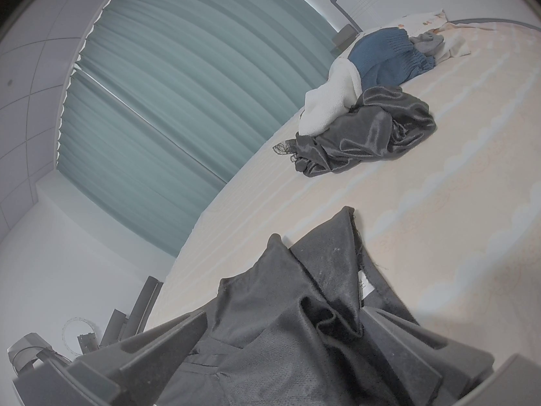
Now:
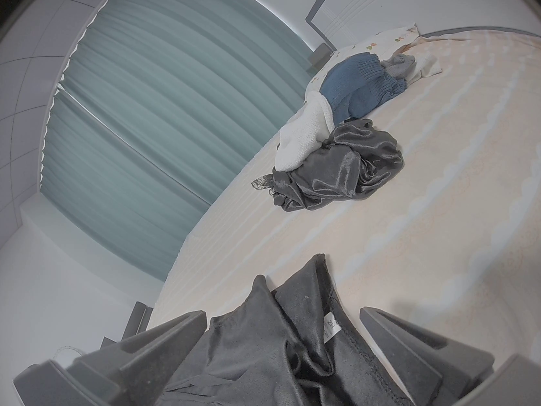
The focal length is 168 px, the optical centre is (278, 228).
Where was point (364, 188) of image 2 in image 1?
[395, 147]
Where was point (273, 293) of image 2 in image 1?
[291, 249]
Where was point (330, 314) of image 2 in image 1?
[361, 273]
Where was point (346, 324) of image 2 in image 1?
[380, 283]
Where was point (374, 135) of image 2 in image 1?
[406, 97]
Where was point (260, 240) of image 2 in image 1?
[278, 206]
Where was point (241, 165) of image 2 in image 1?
[260, 143]
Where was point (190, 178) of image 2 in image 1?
[207, 155]
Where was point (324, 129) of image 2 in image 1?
[351, 94]
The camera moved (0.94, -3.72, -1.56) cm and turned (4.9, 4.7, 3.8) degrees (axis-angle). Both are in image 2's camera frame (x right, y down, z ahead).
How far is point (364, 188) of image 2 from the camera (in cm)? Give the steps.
In image 1: (395, 147)
Lens distortion: too large to triangulate
Depth ≈ 19.0 cm
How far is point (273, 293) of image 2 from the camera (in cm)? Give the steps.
In image 1: (291, 249)
Lens distortion: small
Without the rotation = (291, 249) rotated by (-4.9, -4.7, -3.8) degrees = (279, 263)
Shift in y = 263 - 293 = -30 px
Pixels from centre = 263 - 228 = 35 px
Depth = (focal length * move down - pixels from centre * move ahead) / shift = (168 * (-3.72) - 35 * (-1.56)) / (-30) = (-624.96 - (-54.6)) / (-30) = -570.36 / (-30) = 19.0 cm
